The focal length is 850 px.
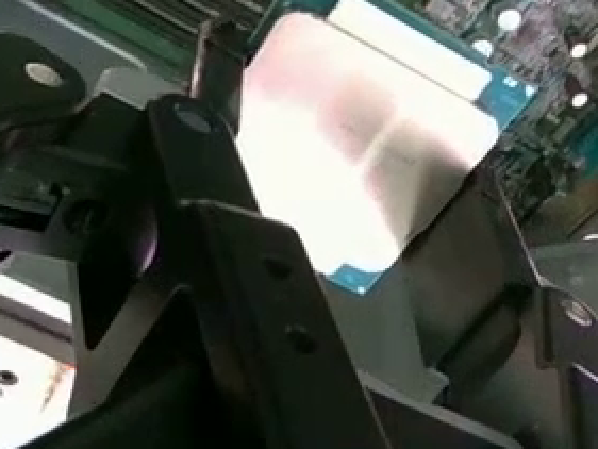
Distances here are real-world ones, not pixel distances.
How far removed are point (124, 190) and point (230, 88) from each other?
33 millimetres

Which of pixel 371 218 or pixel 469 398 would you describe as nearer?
pixel 469 398

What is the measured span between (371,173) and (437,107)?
0.053ft

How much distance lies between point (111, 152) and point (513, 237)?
0.069 meters

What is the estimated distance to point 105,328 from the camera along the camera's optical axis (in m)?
0.110

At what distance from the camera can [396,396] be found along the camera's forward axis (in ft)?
0.314

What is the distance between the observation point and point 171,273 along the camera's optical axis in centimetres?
9.5

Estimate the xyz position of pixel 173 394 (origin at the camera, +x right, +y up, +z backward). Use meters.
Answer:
(-0.012, -0.016, -0.079)

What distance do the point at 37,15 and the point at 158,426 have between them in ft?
0.811

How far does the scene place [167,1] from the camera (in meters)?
0.299

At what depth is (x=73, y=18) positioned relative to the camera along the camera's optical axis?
0.301 meters

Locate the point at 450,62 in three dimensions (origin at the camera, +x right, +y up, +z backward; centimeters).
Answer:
(2.6, 2.8, -14.8)

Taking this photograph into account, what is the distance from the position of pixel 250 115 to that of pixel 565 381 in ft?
0.227

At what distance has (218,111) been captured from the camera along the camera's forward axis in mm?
129

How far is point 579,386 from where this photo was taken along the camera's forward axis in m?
0.103

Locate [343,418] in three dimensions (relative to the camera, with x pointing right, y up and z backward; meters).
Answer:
(0.004, -0.017, -0.077)

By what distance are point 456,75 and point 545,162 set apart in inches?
7.94

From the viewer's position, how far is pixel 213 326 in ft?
0.276

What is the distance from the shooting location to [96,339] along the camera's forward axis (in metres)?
0.110
